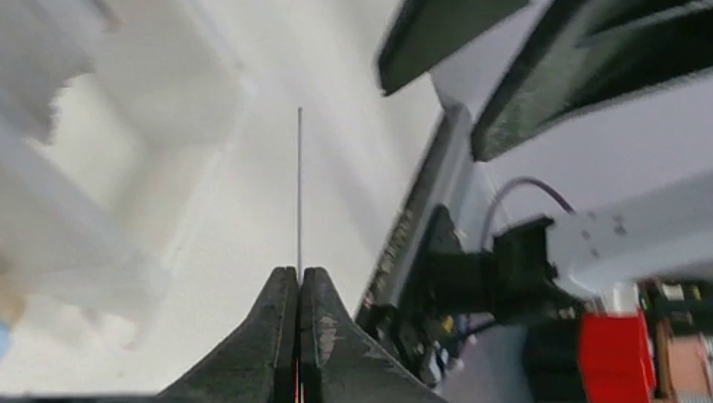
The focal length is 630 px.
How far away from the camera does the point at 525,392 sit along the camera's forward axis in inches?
36.09

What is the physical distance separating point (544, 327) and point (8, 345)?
0.813 meters

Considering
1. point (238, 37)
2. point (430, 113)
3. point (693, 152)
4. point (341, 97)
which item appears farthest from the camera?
point (693, 152)

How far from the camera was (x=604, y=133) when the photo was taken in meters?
0.817

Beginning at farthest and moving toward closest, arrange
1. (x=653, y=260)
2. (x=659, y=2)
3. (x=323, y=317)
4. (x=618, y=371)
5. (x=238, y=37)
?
(x=618, y=371), (x=653, y=260), (x=238, y=37), (x=659, y=2), (x=323, y=317)

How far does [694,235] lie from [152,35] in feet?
1.286

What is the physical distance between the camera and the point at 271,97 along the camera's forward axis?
0.448 m

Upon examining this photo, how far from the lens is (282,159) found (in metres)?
0.450

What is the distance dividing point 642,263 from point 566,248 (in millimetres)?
61

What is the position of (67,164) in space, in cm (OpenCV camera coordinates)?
(-13.6, -1.8, 28.7)

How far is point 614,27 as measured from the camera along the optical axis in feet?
0.532

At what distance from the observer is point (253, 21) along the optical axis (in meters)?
0.442

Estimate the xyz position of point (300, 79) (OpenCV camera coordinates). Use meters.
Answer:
(-0.045, -0.095, 0.489)

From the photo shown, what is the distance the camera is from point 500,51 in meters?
0.797

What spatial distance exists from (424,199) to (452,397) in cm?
20.9

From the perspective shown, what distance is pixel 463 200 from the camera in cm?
76.6

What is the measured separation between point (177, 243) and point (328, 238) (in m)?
0.215

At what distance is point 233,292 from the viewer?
1.252ft

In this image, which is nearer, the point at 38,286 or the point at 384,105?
the point at 38,286

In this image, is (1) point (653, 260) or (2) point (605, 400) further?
(2) point (605, 400)

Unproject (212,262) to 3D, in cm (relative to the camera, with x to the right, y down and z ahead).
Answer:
(-8.6, 3.6, 36.8)

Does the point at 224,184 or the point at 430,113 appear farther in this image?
the point at 430,113

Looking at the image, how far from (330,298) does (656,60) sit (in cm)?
12.3
